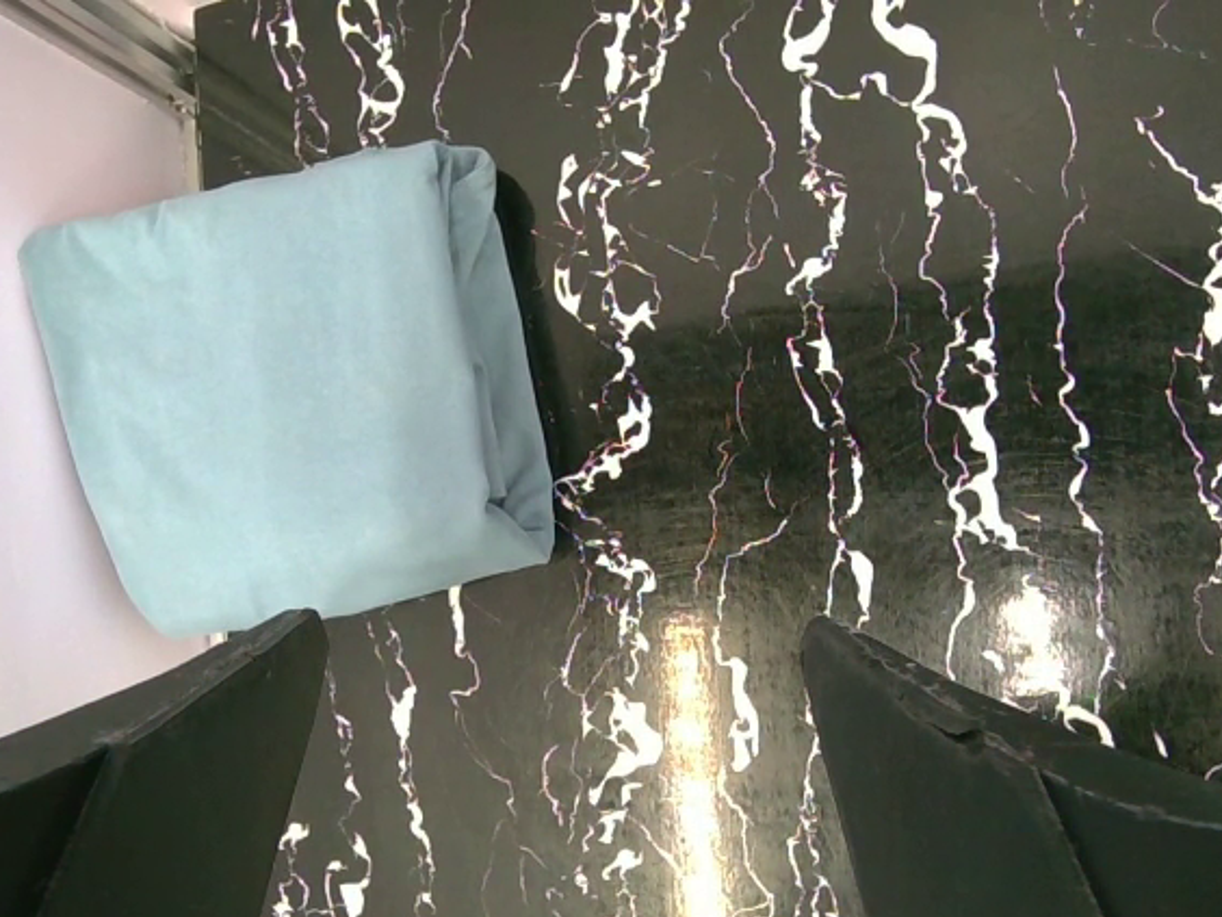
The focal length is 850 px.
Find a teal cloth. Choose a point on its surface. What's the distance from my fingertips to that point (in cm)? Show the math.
Where the fingertips would meet: pixel (562, 638), depth ≈ 14.9 cm
Teal cloth: pixel (289, 356), depth ≈ 39.0 cm
Ahead = object depth - fingertip depth = 39.0 - 14.9 = 24.1 cm
Right of the fingertips ≈ -12.9 cm
Down from the fingertips ≈ -9.9 cm
Total distance = √(ahead² + right² + down²) = √(24.1² + (-12.9)² + (-9.9)²) = 29.1 cm
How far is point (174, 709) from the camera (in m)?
0.10
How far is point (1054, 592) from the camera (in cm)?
35.2
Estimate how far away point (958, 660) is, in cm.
36.3
